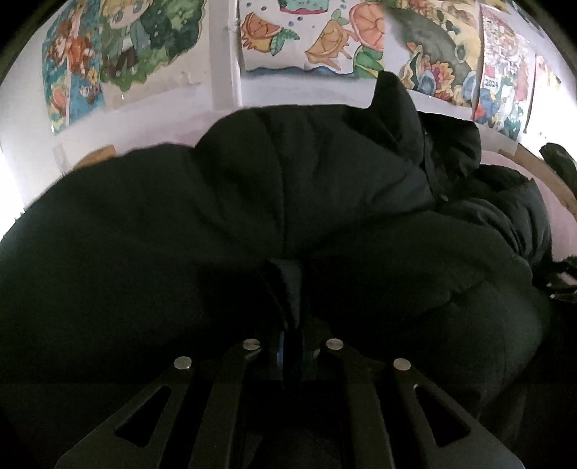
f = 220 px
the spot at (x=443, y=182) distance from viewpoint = 0.220 meters
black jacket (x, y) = (x=288, y=216)
